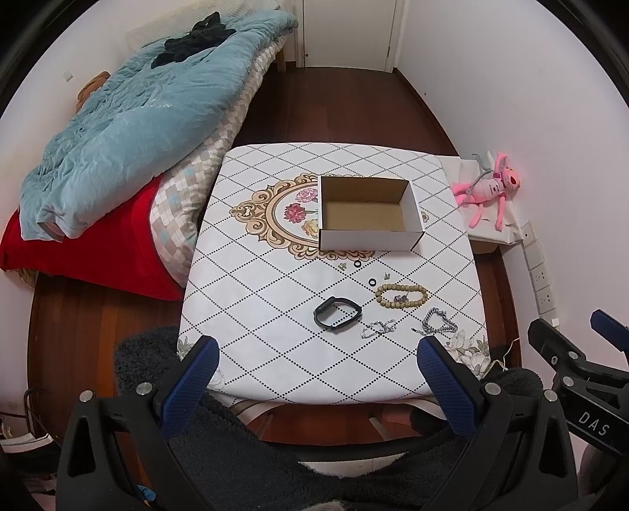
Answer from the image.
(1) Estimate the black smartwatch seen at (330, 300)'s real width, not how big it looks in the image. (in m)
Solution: 0.07 m
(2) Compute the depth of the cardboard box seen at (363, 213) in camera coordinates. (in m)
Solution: 0.47 m
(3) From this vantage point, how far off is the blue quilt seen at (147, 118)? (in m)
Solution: 0.39 m
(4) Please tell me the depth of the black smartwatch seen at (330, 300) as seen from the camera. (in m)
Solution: 0.39 m
